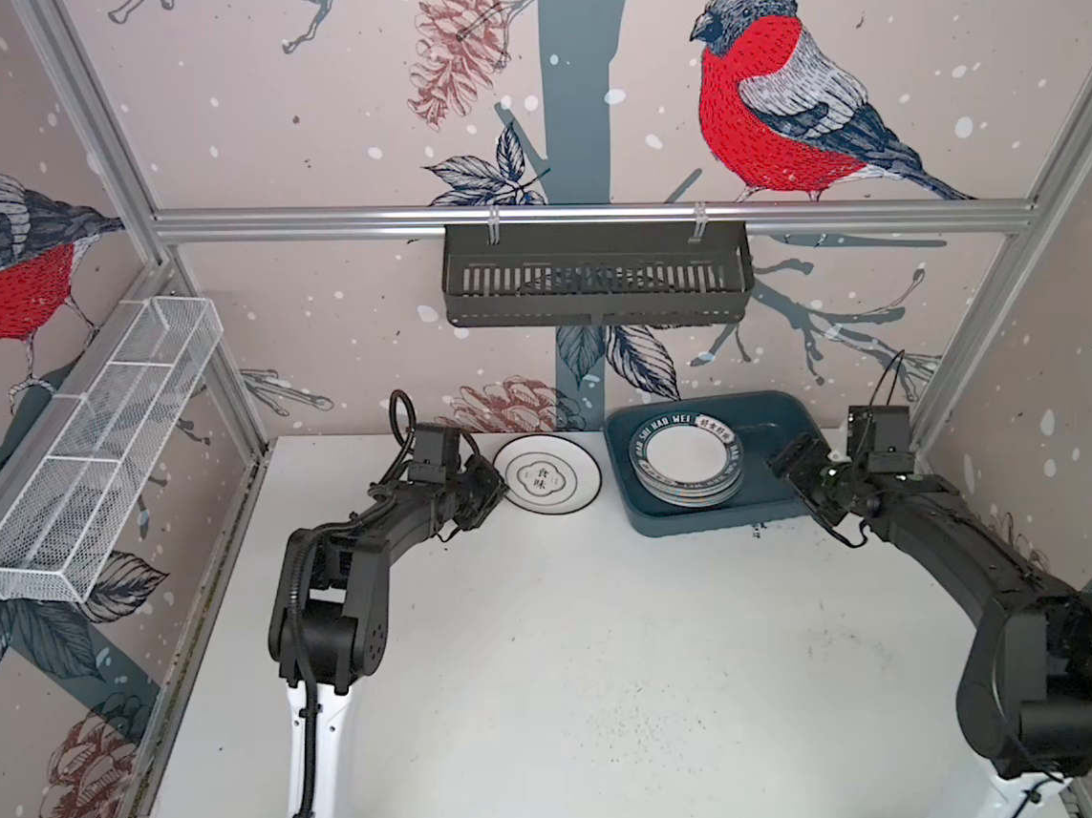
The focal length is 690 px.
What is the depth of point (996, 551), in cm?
58.2
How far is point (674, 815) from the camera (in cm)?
83.4
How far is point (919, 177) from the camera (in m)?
0.93
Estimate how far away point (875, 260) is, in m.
1.02
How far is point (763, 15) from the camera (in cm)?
79.6
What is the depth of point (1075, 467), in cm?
87.8
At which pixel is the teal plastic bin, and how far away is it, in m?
(649, 513), 1.076 m
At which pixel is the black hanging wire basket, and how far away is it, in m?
(551, 275), 1.075 m
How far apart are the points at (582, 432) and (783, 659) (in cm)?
52.1
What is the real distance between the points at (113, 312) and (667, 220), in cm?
74.1
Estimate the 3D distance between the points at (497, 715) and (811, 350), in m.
0.76
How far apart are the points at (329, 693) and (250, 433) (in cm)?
74.6
